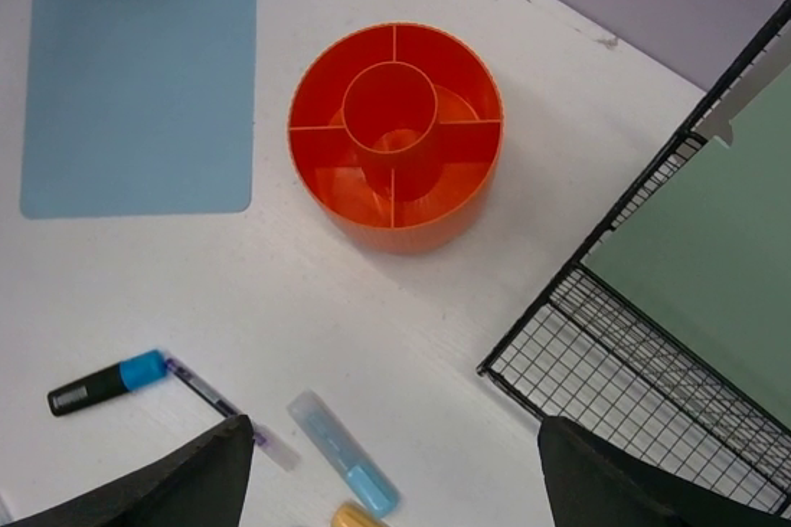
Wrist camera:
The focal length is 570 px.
Between the green board at (x=735, y=258) and the blue cap at (x=146, y=367), the object the gripper's fingertips would have to travel a shorter distance to reach is the green board.
The vertical direction in the picture that takes the blue cap at (x=146, y=367) to the orange pen holder at (x=396, y=118) is up.
The orange pen holder at (x=396, y=118), compared to the blue cap at (x=146, y=367), appears on the right side in the image.
Pushing the orange pen holder at (x=396, y=118) to the green board at (x=735, y=258) moves it, in depth from the camera, closer
